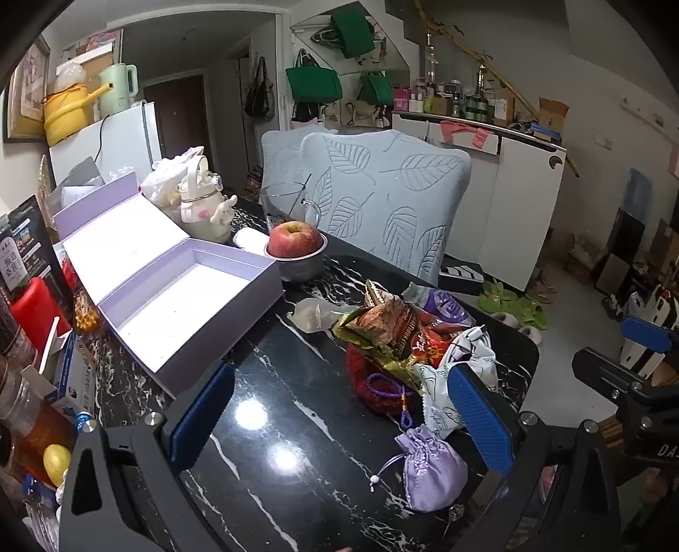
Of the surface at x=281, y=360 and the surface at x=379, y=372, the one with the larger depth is the surface at x=281, y=360.
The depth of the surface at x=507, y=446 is 0.054 m.
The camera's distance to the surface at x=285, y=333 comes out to 0.321 m.
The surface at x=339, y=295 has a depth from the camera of 0.377 m.
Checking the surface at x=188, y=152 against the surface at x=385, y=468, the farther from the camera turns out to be the surface at x=188, y=152.
